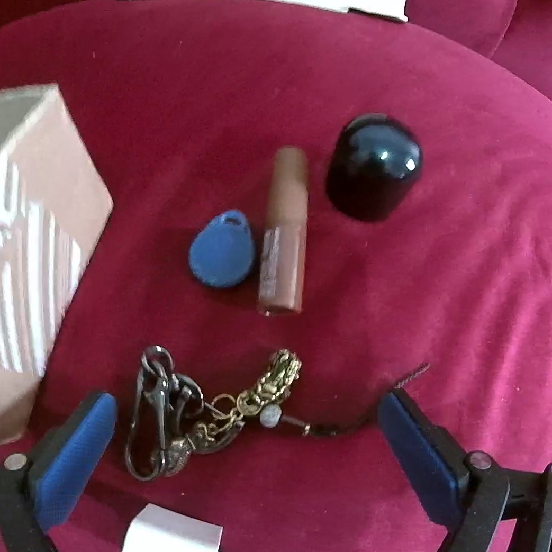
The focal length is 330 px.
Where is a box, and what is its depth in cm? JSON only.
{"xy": [4, 278], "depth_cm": 8.0}
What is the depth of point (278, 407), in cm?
11.2
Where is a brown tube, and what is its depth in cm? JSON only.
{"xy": [283, 252], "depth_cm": 11.9}
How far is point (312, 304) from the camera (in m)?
0.13
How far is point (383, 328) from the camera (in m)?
0.13
